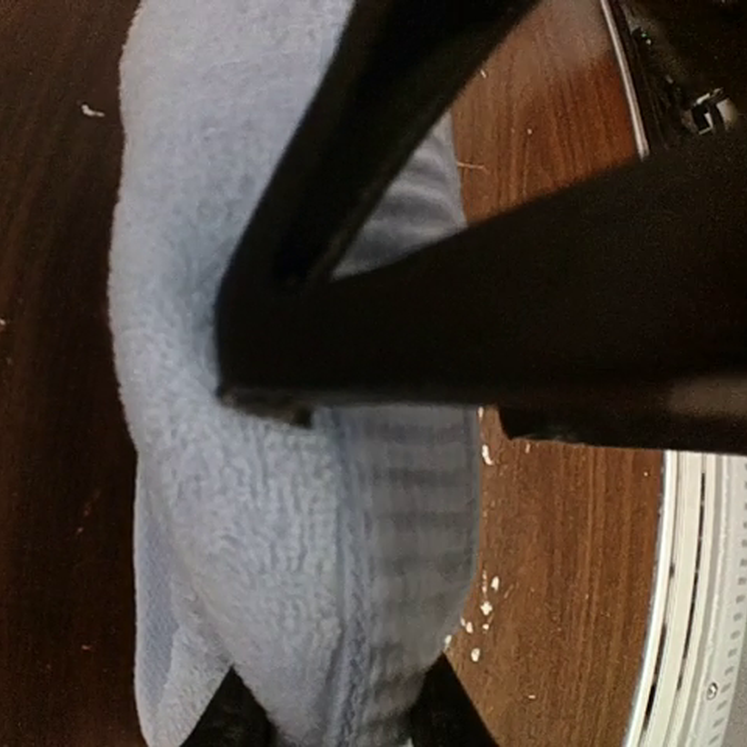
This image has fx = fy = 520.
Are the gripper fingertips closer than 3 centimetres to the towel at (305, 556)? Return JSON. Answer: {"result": false}
